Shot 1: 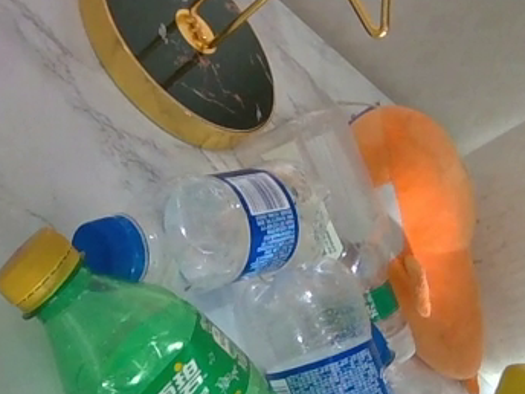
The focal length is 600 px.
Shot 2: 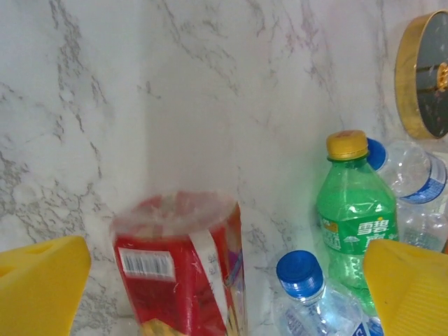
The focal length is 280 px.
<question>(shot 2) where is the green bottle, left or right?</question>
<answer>right</answer>
